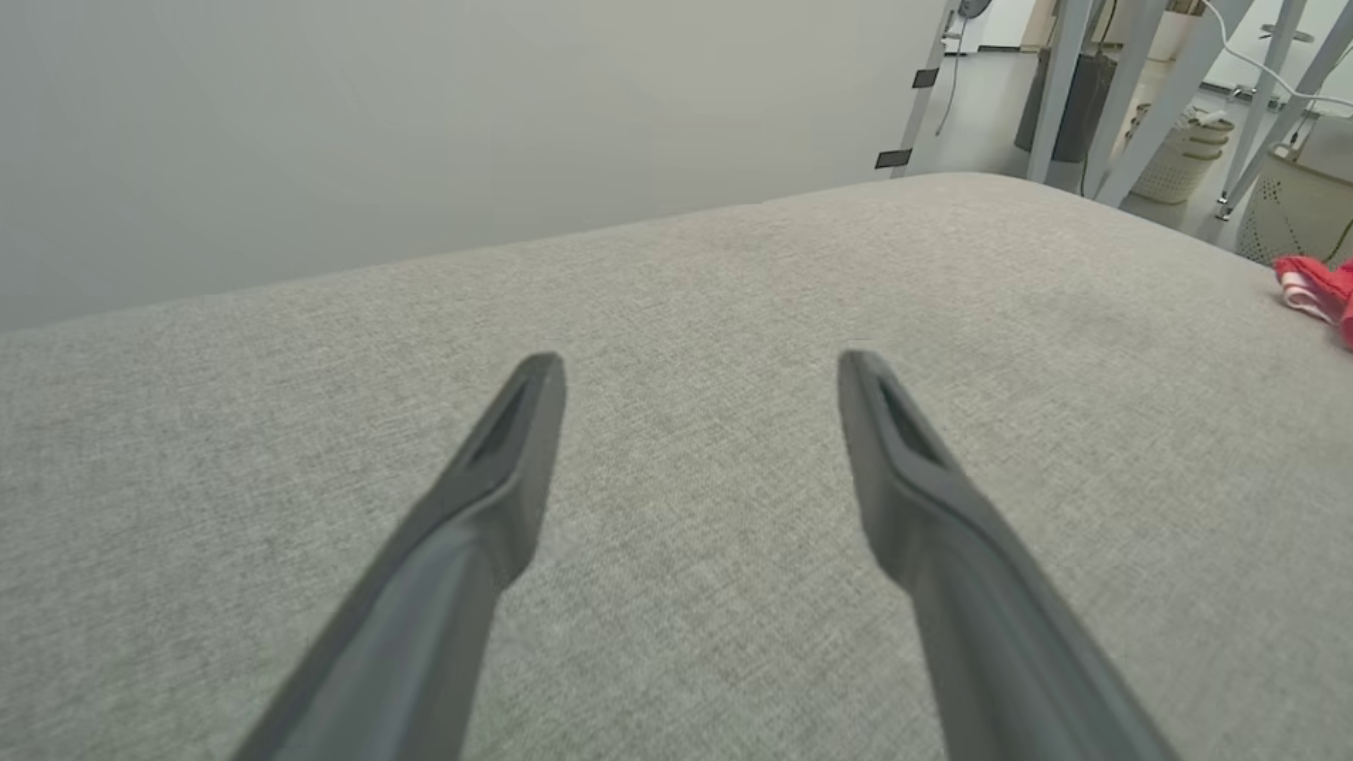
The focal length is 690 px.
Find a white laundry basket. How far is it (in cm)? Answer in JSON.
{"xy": [1190, 150], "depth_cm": 159.6}
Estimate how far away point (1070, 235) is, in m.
0.410
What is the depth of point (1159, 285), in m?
0.356
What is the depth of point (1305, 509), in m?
0.204
